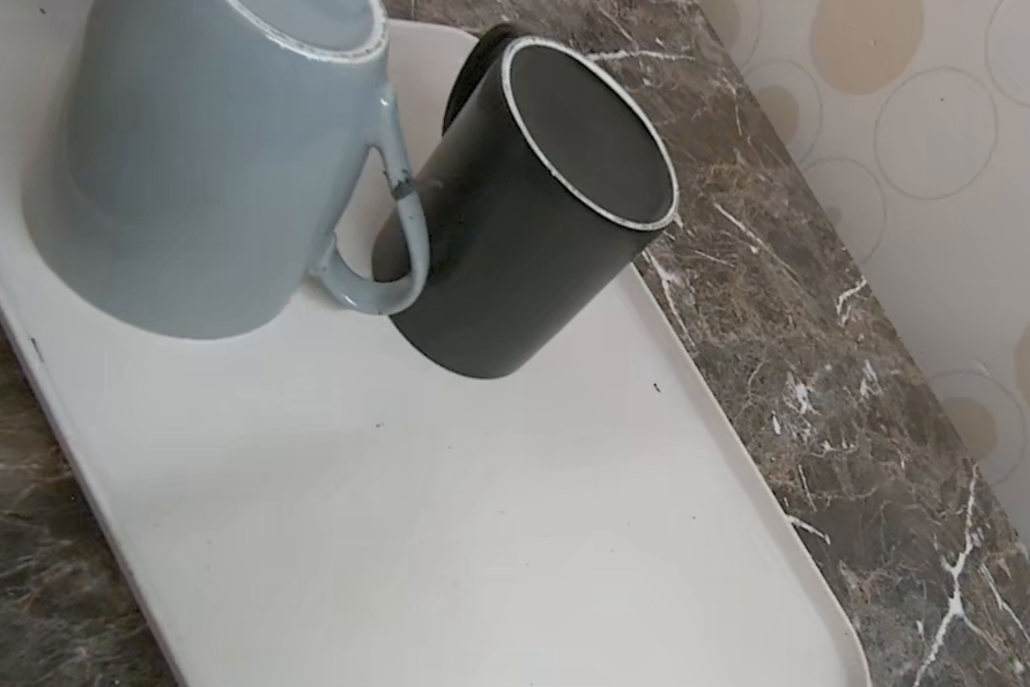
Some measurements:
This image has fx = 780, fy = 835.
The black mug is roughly 10.0cm across.
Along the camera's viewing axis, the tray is 27.0cm out.
